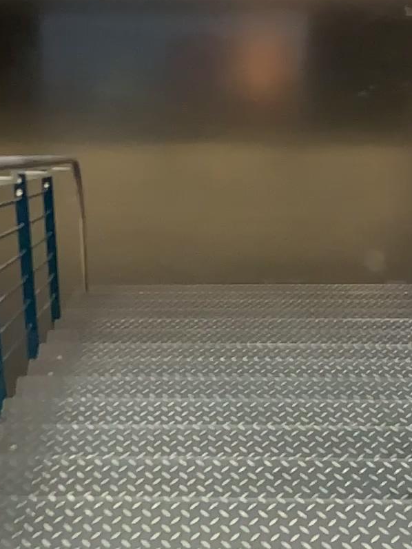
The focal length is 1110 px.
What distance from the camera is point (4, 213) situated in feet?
12.7

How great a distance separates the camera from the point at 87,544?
243cm

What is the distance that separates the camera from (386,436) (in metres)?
3.24

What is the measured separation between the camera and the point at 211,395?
3648 millimetres

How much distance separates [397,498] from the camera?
8.92 feet

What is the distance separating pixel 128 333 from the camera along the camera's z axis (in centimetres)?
463

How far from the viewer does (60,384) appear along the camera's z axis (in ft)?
12.4
